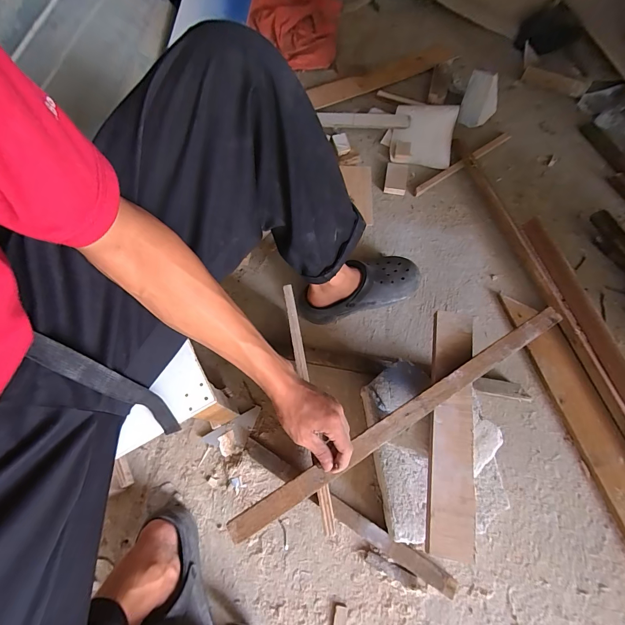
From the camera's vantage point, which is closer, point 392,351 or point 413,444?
point 413,444

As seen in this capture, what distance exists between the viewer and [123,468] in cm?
59.7

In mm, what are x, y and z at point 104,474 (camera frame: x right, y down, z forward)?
(-227, 178, 357)

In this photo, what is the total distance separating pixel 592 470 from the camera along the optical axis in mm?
600

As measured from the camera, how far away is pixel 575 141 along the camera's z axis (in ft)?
3.196

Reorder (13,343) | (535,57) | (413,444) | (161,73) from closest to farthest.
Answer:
(13,343) → (161,73) → (413,444) → (535,57)

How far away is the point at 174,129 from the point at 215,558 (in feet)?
2.150

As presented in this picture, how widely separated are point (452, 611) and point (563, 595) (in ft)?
0.610

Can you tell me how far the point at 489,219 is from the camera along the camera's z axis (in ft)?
2.786

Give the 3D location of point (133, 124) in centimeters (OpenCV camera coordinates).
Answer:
(-17.3, -18.1, 31.4)

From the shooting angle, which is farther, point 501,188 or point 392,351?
point 501,188

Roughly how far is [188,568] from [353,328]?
514 millimetres

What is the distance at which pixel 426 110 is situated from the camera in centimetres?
96.1

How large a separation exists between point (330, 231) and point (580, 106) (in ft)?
3.688

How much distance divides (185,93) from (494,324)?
72.5cm

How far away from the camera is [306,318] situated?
72.0 cm

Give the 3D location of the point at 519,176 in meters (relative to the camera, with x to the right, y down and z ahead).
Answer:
(0.592, -0.390, 0.932)

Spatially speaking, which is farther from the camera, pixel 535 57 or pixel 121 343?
pixel 535 57

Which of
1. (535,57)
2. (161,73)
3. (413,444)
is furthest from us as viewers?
(535,57)

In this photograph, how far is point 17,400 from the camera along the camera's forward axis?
29.0 centimetres

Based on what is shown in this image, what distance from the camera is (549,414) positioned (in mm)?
658

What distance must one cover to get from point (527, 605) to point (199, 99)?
0.851 m

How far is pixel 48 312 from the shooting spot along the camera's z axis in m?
0.331
